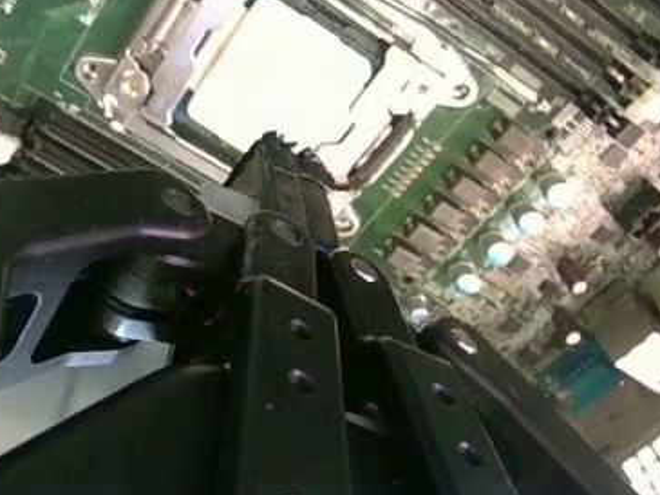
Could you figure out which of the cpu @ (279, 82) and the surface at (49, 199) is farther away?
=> the cpu @ (279, 82)
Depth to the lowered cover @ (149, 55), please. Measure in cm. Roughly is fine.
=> approximately 20 cm
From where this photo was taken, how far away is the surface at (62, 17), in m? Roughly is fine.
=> approximately 0.19 m
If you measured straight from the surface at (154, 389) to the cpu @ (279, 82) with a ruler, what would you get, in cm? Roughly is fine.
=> approximately 14 cm
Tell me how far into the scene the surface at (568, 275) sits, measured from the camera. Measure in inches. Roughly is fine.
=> approximately 10 in
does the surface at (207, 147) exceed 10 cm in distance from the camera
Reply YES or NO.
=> YES
